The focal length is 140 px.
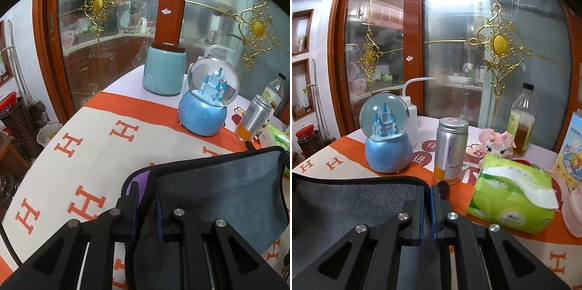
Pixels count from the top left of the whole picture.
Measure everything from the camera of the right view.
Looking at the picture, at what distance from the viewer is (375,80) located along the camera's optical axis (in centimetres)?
68.6

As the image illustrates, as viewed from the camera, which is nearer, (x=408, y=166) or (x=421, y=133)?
(x=408, y=166)

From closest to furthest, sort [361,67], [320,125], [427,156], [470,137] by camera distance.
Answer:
1. [427,156]
2. [470,137]
3. [361,67]
4. [320,125]

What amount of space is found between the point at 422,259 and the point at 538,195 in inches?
6.55

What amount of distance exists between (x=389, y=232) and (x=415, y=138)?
0.319m

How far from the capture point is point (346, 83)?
2.616 ft

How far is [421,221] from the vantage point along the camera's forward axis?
0.236ft

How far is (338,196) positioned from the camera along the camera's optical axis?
0.148 metres

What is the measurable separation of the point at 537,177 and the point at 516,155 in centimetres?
17.4

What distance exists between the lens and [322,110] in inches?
40.92

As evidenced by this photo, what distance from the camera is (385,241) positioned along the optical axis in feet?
0.161

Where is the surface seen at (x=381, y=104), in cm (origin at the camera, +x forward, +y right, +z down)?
(23.1, -10.2, -7.6)

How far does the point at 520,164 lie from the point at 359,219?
25.7 centimetres

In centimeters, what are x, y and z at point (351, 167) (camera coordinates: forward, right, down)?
(27.1, -19.8, 5.0)

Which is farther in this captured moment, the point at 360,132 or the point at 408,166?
the point at 360,132

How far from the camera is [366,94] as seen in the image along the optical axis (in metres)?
0.778

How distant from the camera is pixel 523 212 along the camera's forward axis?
0.444ft
